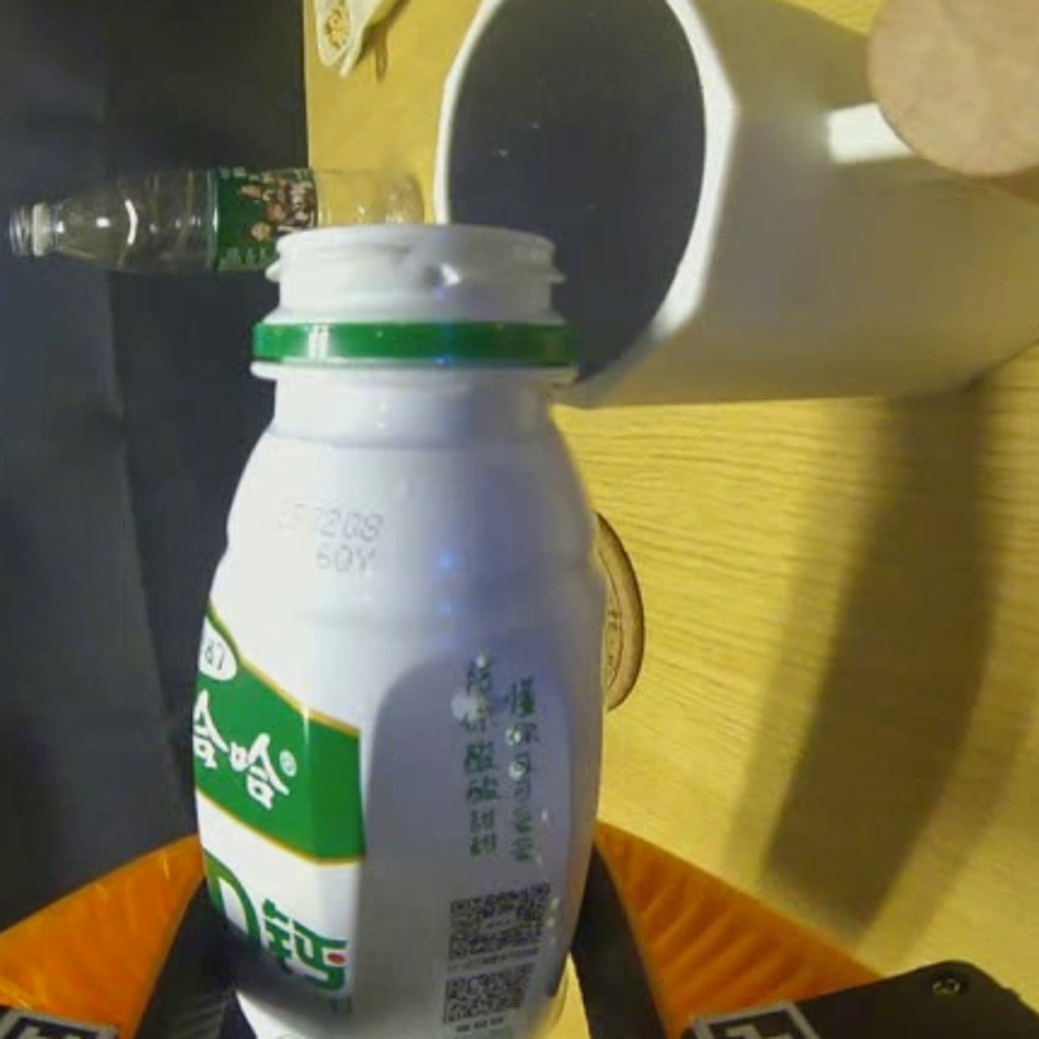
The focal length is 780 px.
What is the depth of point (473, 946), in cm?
8.9
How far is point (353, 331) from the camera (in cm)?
8.1
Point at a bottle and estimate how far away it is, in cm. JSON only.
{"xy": [398, 707], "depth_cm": 8.0}
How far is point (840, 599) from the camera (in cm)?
19.1
